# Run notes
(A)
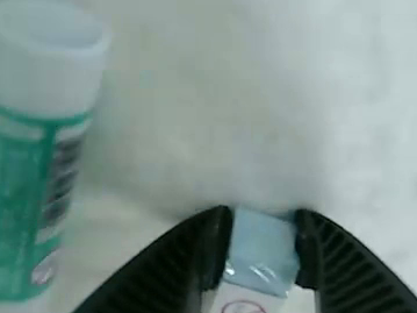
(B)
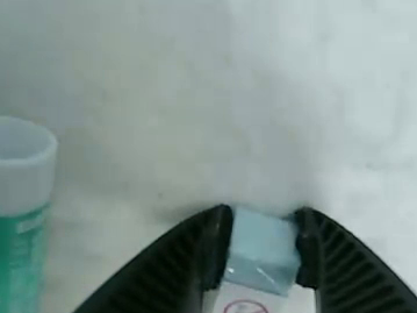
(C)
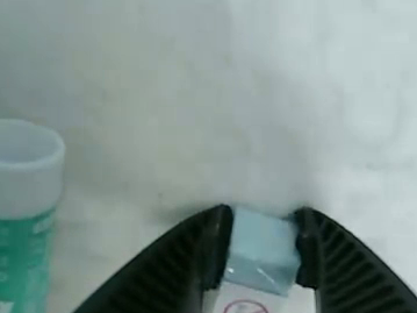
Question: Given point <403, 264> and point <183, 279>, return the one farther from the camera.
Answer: point <403, 264>

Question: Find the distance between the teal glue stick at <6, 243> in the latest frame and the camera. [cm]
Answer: 13.6

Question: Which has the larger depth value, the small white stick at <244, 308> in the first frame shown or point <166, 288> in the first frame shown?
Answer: small white stick at <244, 308> in the first frame shown

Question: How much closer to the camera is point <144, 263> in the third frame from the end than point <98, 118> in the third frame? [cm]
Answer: 2.7

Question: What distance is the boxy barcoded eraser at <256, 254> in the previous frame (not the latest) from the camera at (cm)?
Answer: 12.7

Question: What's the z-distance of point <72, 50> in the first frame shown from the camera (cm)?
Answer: 11.9

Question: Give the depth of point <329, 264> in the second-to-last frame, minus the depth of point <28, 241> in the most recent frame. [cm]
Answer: -2.7

